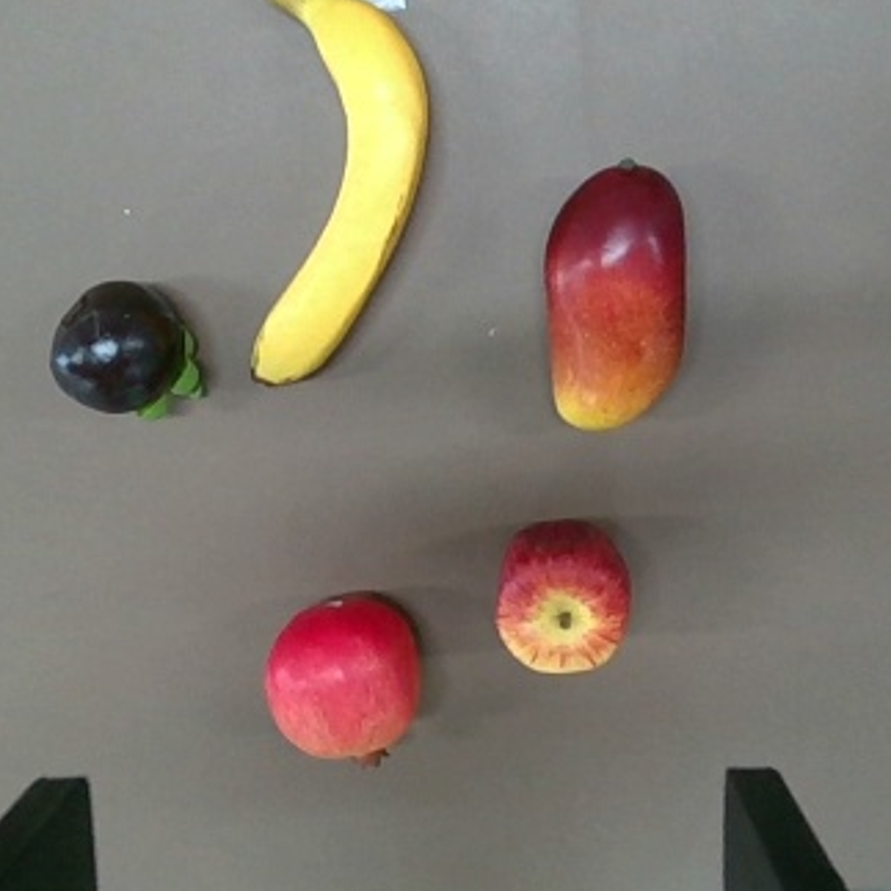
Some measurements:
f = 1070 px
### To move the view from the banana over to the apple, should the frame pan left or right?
right

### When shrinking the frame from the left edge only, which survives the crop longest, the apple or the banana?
the apple

